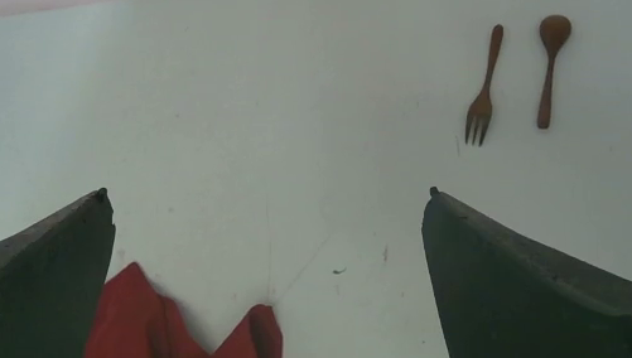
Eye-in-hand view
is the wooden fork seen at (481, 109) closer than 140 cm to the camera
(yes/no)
Yes
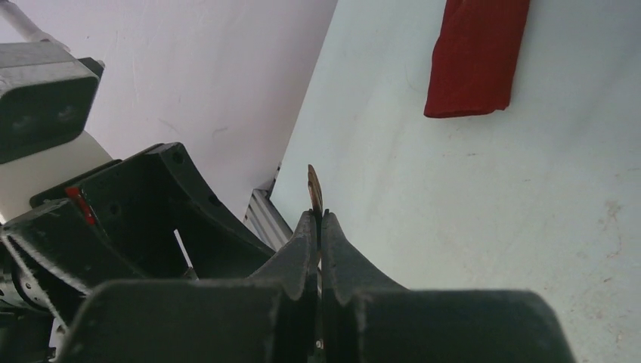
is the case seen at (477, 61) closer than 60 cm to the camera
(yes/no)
Yes
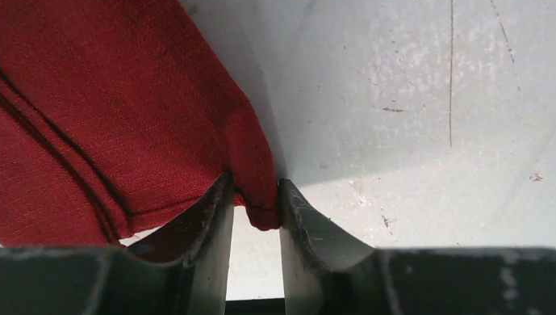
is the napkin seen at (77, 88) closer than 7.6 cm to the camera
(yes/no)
No
